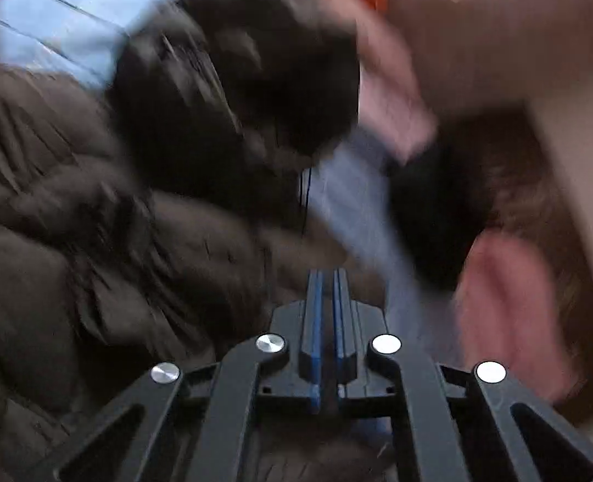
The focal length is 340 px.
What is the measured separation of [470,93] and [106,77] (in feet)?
6.102

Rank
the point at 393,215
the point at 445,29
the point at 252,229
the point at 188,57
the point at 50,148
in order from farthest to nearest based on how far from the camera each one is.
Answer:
the point at 445,29 > the point at 393,215 > the point at 252,229 > the point at 188,57 > the point at 50,148

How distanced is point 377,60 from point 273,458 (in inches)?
46.17

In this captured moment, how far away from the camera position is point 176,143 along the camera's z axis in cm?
29.8

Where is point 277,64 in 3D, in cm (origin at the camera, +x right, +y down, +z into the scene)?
(-2.8, -22.1, 38.7)

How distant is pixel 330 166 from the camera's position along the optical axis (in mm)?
654

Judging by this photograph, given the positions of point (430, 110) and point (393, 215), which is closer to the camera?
point (393, 215)

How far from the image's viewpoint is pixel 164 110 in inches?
11.21

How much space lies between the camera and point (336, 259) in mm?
503

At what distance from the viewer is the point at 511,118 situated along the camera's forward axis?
1624mm

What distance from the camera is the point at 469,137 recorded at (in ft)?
5.793

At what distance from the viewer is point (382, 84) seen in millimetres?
1141

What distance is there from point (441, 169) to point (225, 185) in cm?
58.6

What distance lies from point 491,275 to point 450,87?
1.086 meters

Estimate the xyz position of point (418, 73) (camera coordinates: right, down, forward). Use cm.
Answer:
(62.7, -85.7, 151.9)

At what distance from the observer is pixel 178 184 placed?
318mm

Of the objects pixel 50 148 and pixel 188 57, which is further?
pixel 188 57
